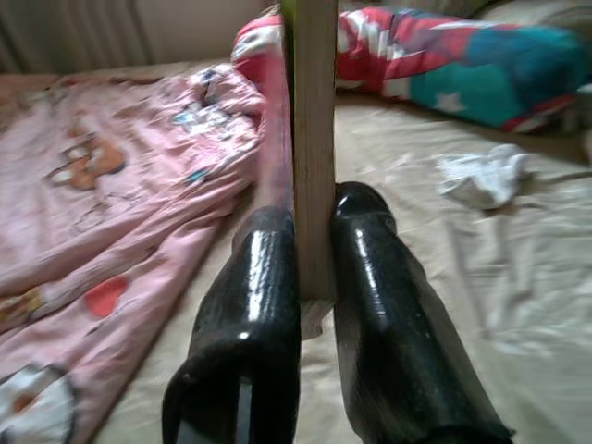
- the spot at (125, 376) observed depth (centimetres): 43.2
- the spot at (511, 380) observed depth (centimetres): 40.5
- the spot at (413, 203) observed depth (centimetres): 64.7
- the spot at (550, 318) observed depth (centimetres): 46.3
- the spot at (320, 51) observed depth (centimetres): 7.8
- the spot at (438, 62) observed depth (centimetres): 79.2
